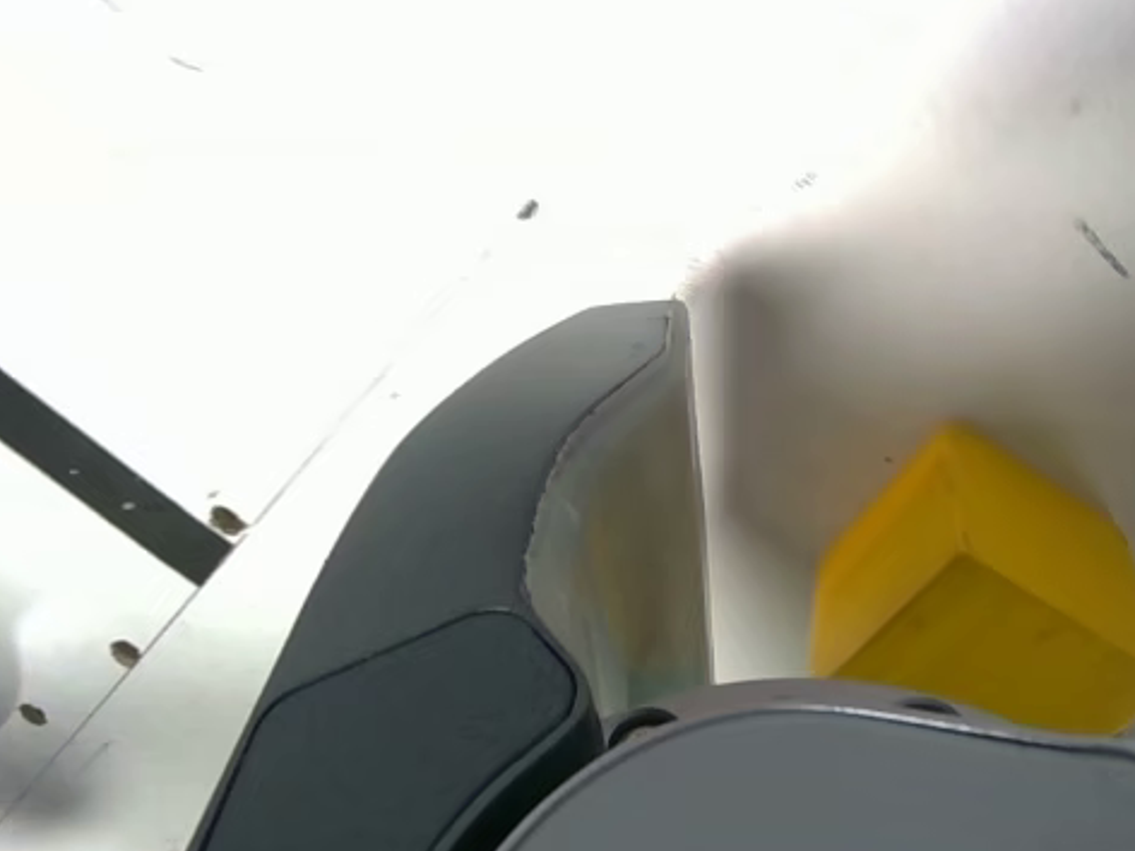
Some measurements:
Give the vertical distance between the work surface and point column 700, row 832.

11.6 cm

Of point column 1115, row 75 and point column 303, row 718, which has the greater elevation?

point column 303, row 718

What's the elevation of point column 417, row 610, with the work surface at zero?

9.9 cm

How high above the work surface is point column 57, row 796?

0.0 cm

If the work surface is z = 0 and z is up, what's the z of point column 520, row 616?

9.9 cm

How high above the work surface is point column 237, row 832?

11.8 cm

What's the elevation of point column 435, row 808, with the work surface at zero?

11.5 cm

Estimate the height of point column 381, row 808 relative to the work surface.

11.5 cm

